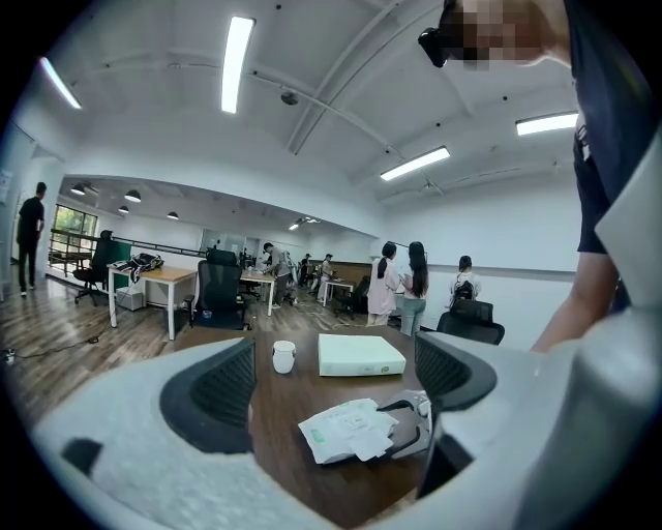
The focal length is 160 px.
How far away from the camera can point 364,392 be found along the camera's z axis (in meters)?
0.408

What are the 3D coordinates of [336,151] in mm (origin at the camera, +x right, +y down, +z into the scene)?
(16, -2357, 2894)

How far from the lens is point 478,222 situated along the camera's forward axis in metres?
2.442

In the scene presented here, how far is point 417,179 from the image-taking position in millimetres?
3063

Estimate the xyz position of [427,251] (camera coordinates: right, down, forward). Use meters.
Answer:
(2.148, -0.280, 3.347)

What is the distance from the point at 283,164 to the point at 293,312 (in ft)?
10.748

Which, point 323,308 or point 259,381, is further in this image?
point 323,308

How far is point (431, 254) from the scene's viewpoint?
3.259 meters

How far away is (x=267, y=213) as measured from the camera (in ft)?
15.752

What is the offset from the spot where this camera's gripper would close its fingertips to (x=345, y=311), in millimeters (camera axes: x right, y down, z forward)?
(268, 1266, 4047)

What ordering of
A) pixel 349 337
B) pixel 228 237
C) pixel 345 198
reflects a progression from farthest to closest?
pixel 228 237
pixel 345 198
pixel 349 337

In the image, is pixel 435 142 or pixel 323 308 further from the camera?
pixel 323 308

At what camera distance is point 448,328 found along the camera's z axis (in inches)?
41.57

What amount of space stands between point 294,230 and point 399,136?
4128 mm

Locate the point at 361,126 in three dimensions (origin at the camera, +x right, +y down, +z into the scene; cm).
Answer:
(35.6, -190.1, 175.5)

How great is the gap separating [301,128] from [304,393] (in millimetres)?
3529

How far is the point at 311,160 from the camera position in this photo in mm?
3191

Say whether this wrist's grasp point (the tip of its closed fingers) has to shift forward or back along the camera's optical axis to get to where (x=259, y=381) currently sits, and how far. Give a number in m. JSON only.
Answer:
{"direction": "forward", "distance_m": 0.277}

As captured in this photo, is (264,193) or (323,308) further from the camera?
(323,308)

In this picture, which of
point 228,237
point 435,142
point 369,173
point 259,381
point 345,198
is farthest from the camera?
point 228,237

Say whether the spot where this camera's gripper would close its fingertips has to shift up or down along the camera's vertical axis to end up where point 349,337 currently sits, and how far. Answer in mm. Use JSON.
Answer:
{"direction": "down", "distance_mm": 303}

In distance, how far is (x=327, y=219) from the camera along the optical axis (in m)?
3.441

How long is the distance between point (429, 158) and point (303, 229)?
433.2 cm

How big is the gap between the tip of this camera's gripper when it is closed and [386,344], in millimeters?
679

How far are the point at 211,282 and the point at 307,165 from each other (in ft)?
9.942

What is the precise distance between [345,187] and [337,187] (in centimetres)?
25.5

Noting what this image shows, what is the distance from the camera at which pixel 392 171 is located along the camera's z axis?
2372mm
